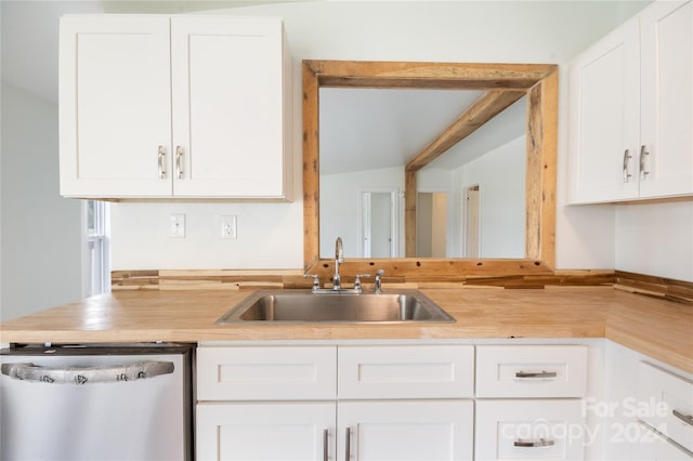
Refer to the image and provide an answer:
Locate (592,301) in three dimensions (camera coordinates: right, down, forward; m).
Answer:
(1.06, 0.30, 1.41)

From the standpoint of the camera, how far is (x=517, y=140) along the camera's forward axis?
3811 millimetres

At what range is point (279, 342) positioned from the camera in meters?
1.03

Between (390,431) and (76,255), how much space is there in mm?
3307

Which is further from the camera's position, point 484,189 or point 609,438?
point 484,189

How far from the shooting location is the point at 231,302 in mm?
1383

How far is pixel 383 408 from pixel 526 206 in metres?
1.34

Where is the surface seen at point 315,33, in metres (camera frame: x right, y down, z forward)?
(-0.15, -0.98, 1.63)

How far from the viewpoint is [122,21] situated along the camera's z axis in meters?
1.27

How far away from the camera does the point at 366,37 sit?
5.37 feet

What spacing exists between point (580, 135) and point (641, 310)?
79 centimetres

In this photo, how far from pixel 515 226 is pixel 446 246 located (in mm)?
2380

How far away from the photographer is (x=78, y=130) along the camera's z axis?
4.22 ft

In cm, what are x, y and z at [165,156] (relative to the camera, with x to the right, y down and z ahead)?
(-72, -29, 130)

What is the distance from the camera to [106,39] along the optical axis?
4.19 feet

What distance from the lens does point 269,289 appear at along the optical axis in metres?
1.62

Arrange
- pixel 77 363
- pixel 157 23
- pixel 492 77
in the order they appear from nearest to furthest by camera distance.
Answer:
pixel 77 363 < pixel 157 23 < pixel 492 77

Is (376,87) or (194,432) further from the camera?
(376,87)

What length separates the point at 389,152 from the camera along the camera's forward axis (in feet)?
15.2

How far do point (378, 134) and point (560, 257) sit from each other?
2541 mm

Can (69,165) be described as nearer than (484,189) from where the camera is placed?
Yes

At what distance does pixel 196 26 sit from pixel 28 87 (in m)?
2.18

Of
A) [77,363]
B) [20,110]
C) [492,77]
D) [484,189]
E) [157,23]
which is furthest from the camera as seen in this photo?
[484,189]
